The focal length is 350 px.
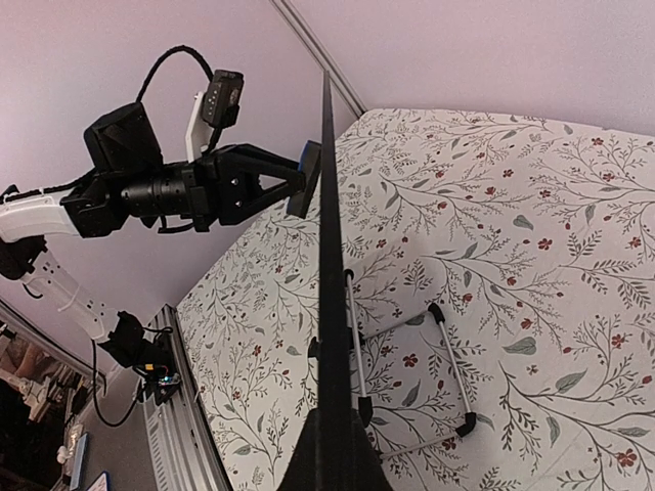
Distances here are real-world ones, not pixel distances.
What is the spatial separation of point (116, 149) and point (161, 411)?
1.612ft

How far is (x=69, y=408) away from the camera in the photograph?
827 mm

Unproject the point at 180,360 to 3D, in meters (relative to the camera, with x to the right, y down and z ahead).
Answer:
(-0.289, 0.226, 0.611)

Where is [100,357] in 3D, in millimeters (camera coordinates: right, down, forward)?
(-617, 306, 769)

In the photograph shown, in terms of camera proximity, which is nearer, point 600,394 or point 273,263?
point 600,394

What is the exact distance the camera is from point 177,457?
0.445 m

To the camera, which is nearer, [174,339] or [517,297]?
[517,297]

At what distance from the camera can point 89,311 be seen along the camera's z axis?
1.624ft

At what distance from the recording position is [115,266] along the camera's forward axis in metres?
0.736

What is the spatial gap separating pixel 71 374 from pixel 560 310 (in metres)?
1.465

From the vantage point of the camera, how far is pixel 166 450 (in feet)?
1.542

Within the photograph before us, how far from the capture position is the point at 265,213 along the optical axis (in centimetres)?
81.5

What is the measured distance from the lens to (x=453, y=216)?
45.6 centimetres

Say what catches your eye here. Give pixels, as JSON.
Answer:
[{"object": "wire stand", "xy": [452, 363]}]

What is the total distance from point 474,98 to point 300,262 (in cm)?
44.4

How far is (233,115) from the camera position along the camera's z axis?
1.000 ft

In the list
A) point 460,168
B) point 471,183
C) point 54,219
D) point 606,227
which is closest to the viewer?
point 606,227

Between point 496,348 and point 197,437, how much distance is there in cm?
44.3
